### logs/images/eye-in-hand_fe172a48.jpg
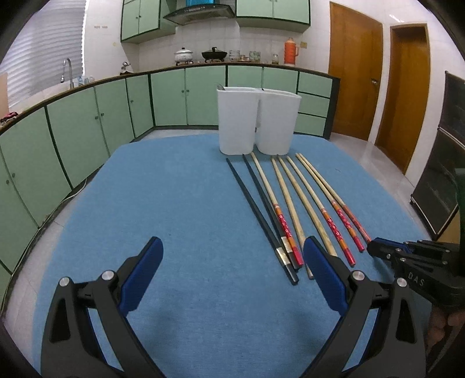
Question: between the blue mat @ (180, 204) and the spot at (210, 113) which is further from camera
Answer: the spot at (210, 113)

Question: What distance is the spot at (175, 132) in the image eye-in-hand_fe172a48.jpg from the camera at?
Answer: 1.93 m

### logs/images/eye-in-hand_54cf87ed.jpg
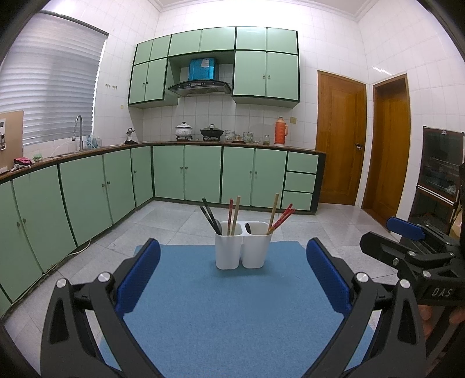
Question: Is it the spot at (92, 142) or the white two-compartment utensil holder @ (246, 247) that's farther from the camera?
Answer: the spot at (92, 142)

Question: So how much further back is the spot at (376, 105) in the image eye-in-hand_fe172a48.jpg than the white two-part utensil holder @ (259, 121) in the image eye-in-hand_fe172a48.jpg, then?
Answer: 1.50 m

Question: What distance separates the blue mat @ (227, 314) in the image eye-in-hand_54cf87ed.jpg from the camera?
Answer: 0.32 m

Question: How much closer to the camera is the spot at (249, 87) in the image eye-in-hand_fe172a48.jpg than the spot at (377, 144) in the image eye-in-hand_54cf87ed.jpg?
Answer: 0.41 m

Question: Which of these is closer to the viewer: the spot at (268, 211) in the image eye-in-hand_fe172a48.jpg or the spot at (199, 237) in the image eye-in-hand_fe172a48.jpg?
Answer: the spot at (199, 237) in the image eye-in-hand_fe172a48.jpg

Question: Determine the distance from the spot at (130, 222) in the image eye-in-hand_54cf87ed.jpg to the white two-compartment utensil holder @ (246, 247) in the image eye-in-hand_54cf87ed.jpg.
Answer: 1.66 m

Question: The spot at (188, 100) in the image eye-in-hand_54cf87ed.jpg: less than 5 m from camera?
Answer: yep

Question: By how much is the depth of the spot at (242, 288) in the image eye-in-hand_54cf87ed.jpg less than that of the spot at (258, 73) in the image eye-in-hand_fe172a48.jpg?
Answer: 1.11 m

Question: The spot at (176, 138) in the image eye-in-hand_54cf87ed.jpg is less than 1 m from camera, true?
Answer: nope

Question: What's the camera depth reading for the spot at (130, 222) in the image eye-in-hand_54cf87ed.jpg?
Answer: 1.66 m

